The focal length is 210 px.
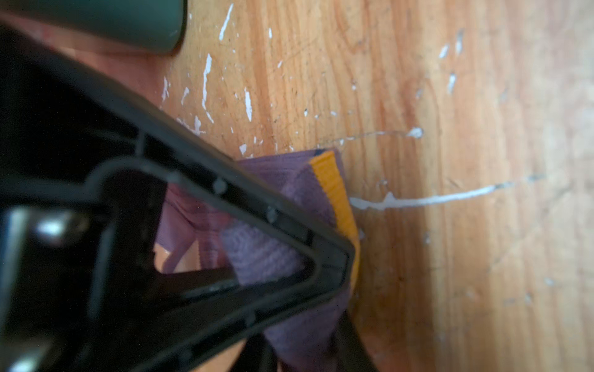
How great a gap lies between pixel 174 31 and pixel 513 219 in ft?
0.639

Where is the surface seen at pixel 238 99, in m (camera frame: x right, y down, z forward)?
(-0.037, -0.043, 0.120)

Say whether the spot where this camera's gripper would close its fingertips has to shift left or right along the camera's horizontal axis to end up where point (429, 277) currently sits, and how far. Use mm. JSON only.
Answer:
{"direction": "right", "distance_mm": 45}

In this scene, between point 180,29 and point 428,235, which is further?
point 180,29

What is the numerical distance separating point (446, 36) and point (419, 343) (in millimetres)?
98

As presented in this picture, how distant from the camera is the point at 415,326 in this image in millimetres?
77

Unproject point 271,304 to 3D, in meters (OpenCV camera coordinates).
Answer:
(-0.008, 0.032, 0.057)

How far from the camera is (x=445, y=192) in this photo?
6.7 cm

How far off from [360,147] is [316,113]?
25 mm

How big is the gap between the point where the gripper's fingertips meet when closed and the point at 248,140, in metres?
0.081

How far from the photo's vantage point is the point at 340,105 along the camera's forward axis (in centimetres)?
8.4

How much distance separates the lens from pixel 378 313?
0.281ft

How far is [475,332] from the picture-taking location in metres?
0.067

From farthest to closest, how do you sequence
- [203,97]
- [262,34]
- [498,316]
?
[203,97] > [262,34] > [498,316]

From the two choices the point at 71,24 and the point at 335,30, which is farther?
the point at 71,24

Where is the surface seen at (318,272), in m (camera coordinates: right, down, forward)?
(0.005, 0.025, 0.061)

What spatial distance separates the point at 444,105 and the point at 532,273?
50mm

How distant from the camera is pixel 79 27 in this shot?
11.4cm

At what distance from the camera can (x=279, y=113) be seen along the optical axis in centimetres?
10.3

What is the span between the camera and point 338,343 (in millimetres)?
65

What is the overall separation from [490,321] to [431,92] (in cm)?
6.9

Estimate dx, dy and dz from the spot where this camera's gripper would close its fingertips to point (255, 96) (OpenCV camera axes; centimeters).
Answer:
(-2.4, -9.2, 1.7)

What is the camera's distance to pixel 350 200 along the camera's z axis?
8.6cm

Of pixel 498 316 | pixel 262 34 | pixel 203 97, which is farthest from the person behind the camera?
pixel 203 97

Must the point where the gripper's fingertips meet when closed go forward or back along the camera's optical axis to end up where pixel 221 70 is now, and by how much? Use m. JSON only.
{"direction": "forward", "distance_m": 0.032}
